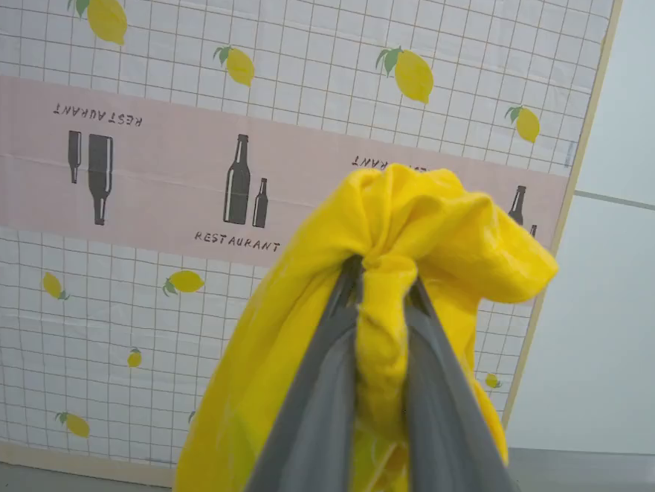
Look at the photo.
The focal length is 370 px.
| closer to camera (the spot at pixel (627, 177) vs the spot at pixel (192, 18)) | spot at pixel (192, 18) |
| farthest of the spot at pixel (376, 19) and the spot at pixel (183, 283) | spot at pixel (183, 283) |
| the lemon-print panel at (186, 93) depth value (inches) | 28 |
